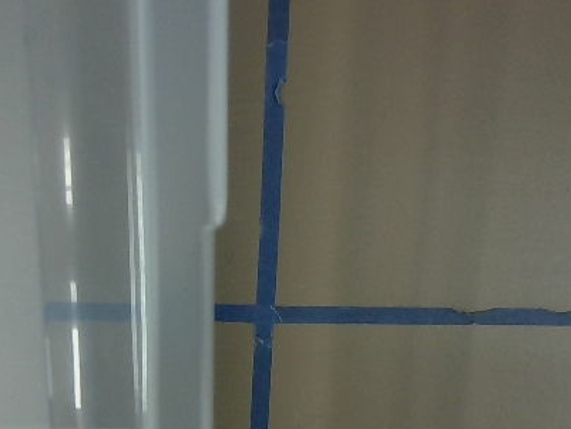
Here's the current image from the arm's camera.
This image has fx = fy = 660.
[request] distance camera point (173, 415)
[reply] 35.5 cm.
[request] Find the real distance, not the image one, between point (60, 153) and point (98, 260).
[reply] 5.5 cm.
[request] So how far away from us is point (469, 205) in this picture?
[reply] 34.9 cm.
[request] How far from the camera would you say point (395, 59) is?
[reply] 32.7 cm.
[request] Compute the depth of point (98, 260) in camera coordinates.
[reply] 33.2 cm.
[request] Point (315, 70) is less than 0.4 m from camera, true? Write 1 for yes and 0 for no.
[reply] 1
